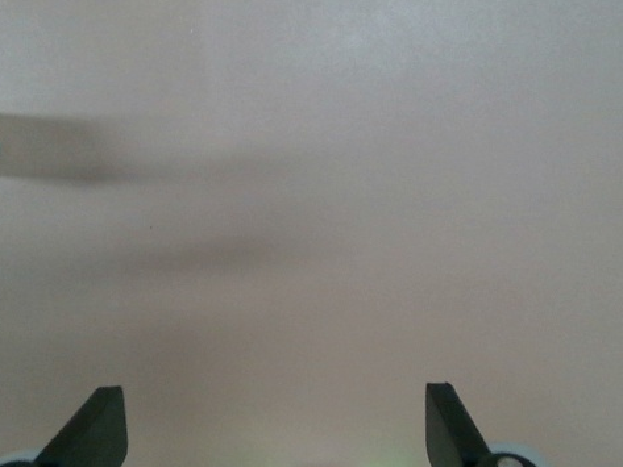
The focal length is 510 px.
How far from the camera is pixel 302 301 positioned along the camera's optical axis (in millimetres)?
655

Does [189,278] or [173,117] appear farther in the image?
[189,278]

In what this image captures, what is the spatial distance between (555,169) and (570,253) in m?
0.11

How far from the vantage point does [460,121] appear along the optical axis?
1.940 feet

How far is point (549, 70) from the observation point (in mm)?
575

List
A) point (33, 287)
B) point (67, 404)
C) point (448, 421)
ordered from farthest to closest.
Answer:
1. point (67, 404)
2. point (33, 287)
3. point (448, 421)

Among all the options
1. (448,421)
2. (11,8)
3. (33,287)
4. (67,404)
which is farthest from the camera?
(67,404)

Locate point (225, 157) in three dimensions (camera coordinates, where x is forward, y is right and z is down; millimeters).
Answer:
(600, -101, -91)

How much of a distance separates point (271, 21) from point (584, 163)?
40.6 centimetres

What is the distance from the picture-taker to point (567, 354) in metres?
0.68

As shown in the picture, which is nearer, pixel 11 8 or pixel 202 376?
pixel 11 8

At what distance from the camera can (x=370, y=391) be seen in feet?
2.28

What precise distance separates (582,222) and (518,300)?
0.13 m

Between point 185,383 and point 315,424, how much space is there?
18.5cm

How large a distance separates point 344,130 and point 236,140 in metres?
0.13

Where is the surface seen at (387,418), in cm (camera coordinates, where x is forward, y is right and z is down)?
(70.9, 10.4, 25.3)

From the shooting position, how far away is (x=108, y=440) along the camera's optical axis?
14.1 centimetres

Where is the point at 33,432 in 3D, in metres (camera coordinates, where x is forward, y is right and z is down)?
(0.706, -0.381, 0.272)

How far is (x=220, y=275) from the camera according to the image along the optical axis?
2.110ft

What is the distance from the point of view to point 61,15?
54.9cm

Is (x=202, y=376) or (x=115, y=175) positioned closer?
(x=115, y=175)

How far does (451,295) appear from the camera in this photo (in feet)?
2.15

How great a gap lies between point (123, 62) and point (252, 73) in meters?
0.15
